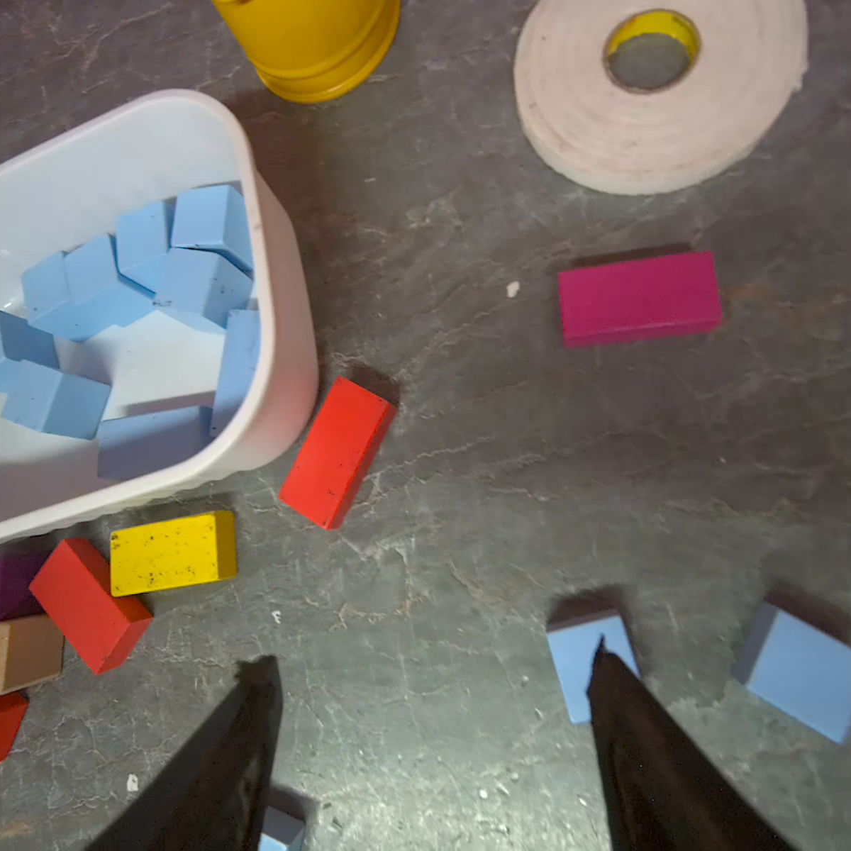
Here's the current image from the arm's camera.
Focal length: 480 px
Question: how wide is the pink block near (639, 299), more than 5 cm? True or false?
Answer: False

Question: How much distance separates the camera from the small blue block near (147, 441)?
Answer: 23.7 cm

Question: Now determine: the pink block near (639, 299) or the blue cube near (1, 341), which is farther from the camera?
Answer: The blue cube

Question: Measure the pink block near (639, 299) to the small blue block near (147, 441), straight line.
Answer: 23.7 cm

